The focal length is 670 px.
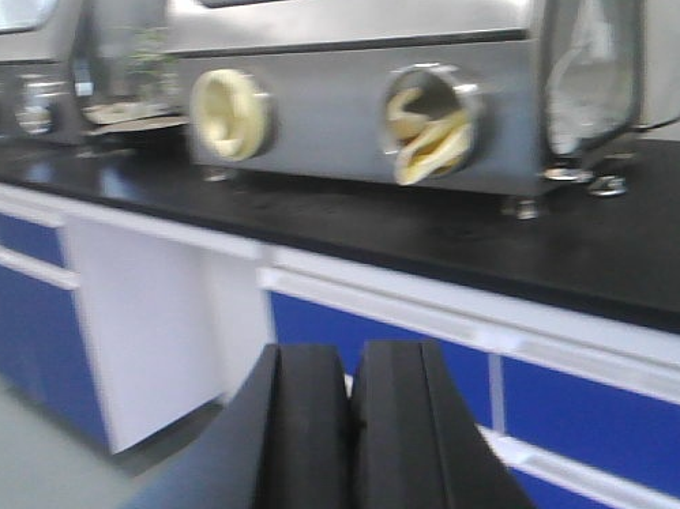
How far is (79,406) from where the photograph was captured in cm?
169.3

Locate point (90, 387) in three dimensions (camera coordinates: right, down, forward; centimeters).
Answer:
(-58.3, 31.0, 160.6)

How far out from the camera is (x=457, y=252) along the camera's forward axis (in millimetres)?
761

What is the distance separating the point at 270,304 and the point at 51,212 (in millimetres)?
711

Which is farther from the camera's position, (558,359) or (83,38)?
(83,38)

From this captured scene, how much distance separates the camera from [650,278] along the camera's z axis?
2.121 feet

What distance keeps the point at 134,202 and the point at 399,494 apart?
1.14 metres

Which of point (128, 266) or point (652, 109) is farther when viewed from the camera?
point (128, 266)

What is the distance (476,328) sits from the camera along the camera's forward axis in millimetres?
737

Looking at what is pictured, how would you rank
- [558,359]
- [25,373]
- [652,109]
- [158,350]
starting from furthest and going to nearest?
1. [25,373]
2. [158,350]
3. [652,109]
4. [558,359]

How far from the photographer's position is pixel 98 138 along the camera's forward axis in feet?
5.22

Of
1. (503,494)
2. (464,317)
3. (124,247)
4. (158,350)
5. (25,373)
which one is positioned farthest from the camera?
(25,373)

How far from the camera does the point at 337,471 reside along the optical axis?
9.1 centimetres

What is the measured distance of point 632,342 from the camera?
61.2 cm

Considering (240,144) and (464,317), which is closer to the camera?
(464,317)

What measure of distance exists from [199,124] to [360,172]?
0.34 metres

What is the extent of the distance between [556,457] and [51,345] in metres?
1.34

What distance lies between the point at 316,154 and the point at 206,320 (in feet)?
2.79

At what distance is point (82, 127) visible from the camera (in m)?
1.59

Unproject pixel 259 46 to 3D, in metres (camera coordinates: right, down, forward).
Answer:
(-0.123, -0.318, 1.010)

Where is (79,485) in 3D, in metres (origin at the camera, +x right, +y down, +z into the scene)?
(-0.619, 0.548, 1.649)

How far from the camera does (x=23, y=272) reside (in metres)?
1.66

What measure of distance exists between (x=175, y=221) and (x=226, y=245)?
0.430 ft
